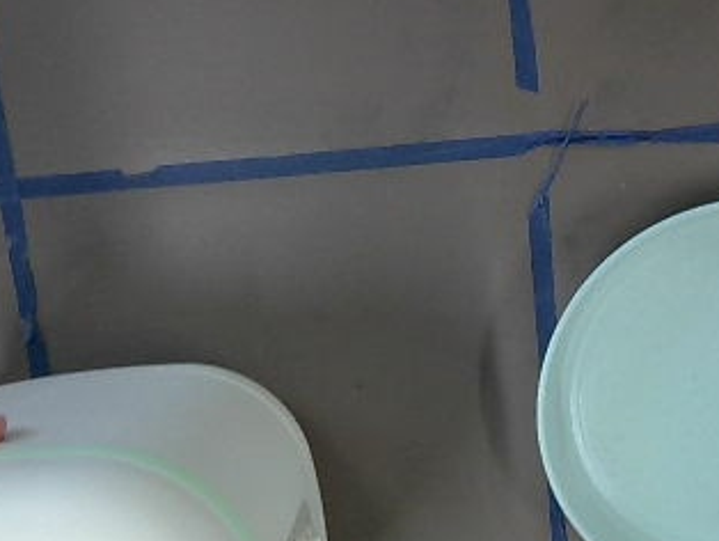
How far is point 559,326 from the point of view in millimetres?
469

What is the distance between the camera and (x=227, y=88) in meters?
0.495

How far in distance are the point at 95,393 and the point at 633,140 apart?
256 millimetres

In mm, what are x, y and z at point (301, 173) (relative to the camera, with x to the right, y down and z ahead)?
(-26, -44, 498)

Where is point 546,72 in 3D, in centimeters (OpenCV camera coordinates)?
(8.3, -8.9, 47.3)

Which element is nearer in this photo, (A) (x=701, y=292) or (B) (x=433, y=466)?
(A) (x=701, y=292)

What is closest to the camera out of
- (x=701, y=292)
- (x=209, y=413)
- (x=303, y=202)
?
(x=209, y=413)

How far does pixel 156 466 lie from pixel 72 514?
31 mm

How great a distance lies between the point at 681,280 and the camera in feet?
1.538

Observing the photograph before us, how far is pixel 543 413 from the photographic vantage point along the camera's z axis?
1.562 feet

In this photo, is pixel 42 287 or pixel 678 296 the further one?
pixel 42 287

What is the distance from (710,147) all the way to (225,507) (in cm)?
26.5

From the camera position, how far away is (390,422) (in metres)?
0.514

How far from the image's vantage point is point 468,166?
48.6cm

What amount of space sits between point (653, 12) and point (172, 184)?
231mm

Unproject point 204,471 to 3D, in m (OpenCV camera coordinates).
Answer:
(-0.053, 0.070, 0.379)

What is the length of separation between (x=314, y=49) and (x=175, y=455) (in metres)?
0.200

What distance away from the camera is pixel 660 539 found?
49.1 cm

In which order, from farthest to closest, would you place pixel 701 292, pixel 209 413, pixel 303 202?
pixel 303 202 → pixel 701 292 → pixel 209 413

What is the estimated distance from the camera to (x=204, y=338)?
51.8cm

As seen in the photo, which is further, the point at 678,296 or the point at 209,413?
the point at 678,296

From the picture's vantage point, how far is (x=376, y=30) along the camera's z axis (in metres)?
0.481

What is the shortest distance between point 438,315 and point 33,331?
0.193 meters
